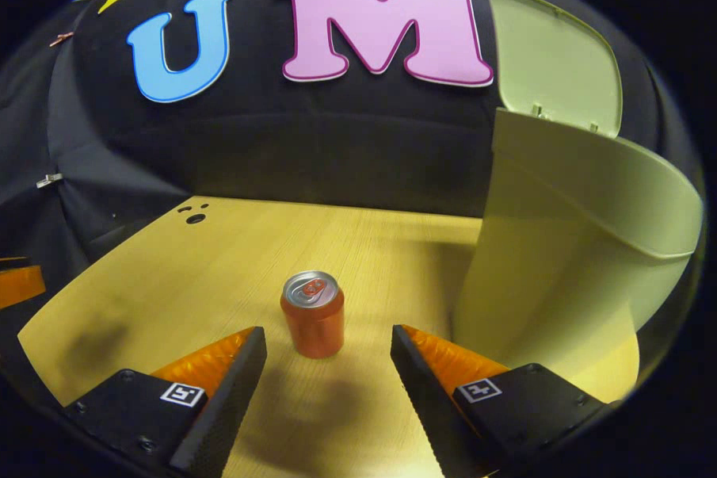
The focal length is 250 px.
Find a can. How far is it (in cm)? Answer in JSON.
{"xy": [312, 314], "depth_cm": 22.4}
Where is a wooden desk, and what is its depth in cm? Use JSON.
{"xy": [149, 281], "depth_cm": 40.6}
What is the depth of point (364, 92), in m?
0.38
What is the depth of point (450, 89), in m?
0.33
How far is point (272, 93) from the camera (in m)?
0.41
